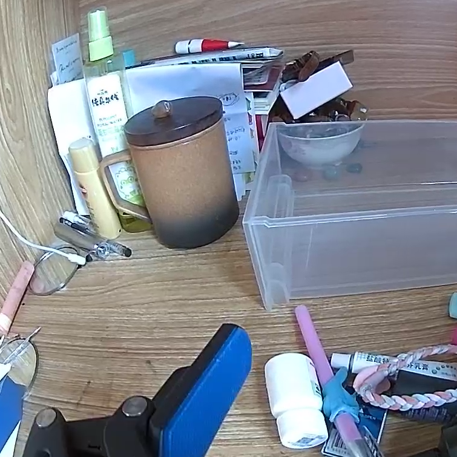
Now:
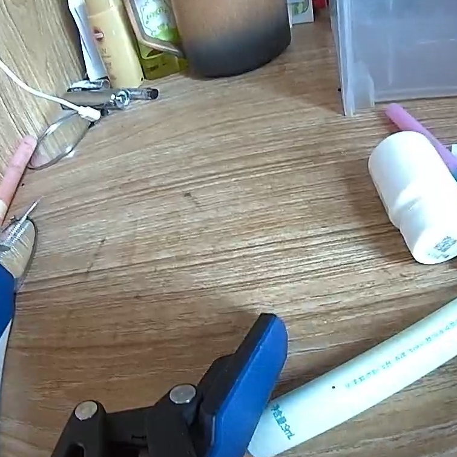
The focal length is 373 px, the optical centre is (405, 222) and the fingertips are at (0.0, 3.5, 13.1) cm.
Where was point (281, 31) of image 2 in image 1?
[226, 216]
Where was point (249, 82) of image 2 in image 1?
[201, 259]
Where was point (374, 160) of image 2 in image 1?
[266, 372]
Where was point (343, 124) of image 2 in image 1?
[262, 319]
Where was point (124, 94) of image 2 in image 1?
[105, 246]
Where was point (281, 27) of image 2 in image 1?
[227, 212]
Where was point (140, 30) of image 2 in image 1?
[115, 195]
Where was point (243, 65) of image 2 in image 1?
[196, 242]
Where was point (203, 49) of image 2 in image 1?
[163, 226]
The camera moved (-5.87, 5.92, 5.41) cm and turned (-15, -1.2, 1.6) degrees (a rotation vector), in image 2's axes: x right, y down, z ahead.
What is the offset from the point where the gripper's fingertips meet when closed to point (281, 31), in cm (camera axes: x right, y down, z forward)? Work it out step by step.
Same point in image 1: (226, 216)
Lens distortion: too large to triangulate
Estimated depth ~ 24.0 cm
Right of the camera ~ -9.2 cm
Down from the camera ~ -14.2 cm
From the fingertips = (right, down, depth) - fingertips = (-9.2, -14.2, 24.0) - (0.0, 3.5, 13.1) = (-9.2, -17.7, 10.9) cm
Is that point where the fingertips would close? no
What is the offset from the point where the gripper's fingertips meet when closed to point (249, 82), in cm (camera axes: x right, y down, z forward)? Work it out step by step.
Same point in image 1: (201, 259)
Lens distortion: too large to triangulate
Estimated depth ~ 23.1 cm
Right of the camera ~ -10.9 cm
Down from the camera ~ -9.8 cm
From the fingertips = (right, down, depth) - fingertips = (-10.9, -9.8, 23.1) - (0.0, 3.5, 13.1) = (-10.9, -13.3, 10.0) cm
Is that point where the fingertips would close? no
